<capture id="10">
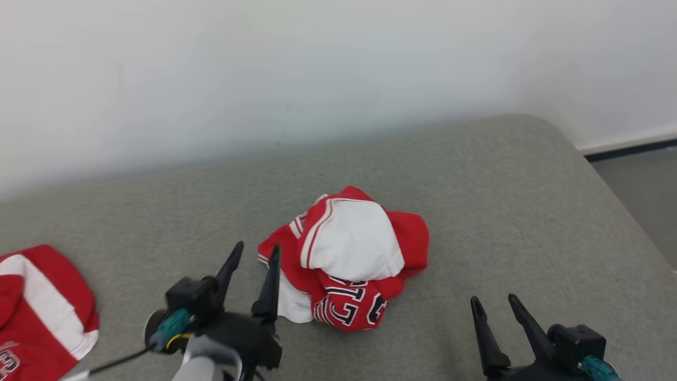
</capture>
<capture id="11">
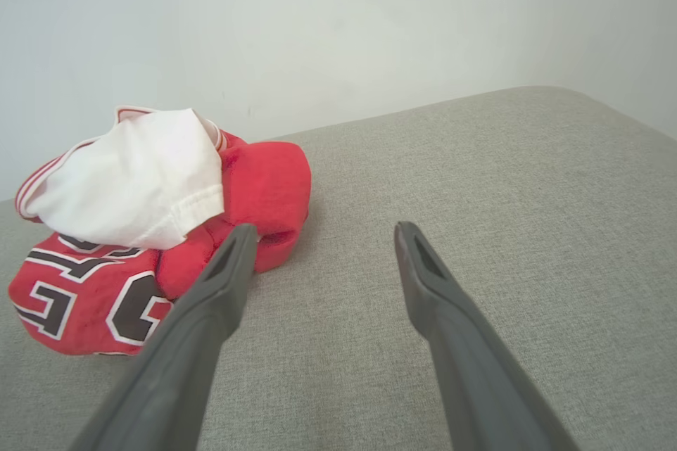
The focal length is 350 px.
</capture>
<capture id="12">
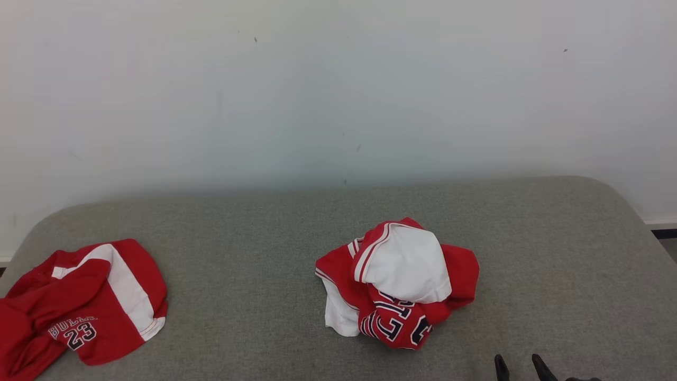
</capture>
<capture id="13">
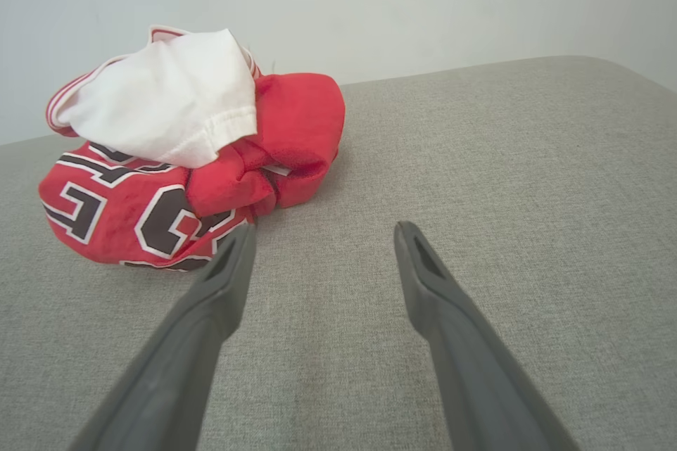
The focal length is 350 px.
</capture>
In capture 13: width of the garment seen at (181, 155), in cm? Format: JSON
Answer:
{"answer_cm": 10.2}
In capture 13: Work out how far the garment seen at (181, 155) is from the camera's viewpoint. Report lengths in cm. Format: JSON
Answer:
{"answer_cm": 20.2}
